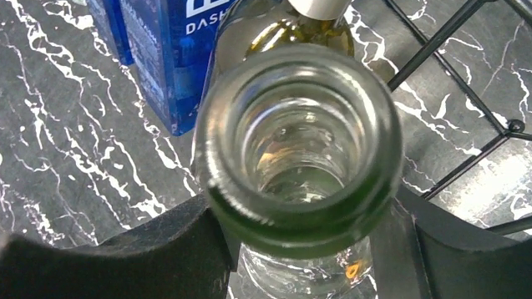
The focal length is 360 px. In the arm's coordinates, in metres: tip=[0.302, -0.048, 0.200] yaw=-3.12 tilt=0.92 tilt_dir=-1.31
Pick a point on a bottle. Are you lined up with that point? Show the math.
Bottle: pixel (297, 156)
Where the gripper would land if lowered straight down: (293, 169)
Offset right in the picture ≈ 0.007 m
Offset up in the picture ≈ 0.007 m
Picture right, in the arm's axes = (cos(yaw), sin(yaw)) = (cos(-3.12), sin(-3.12)) = (-1.000, -0.022)
Picture up, in the arm's axes = (-sin(yaw), cos(yaw)) = (0.022, -1.000)
Move = offset right * picture right + offset up * picture up = 0.007 * (-1.000, -0.022) + 0.007 * (0.022, -1.000) = (-0.007, -0.007) m
Target = tip + move = (0.302, -0.048) + (-0.007, -0.007) = (0.295, -0.055) m
Distance to move = sqrt((-0.007)^2 + (-0.007)^2) = 0.010 m
Lined up (within 0.02 m)? 0.010 < 0.02, so yes
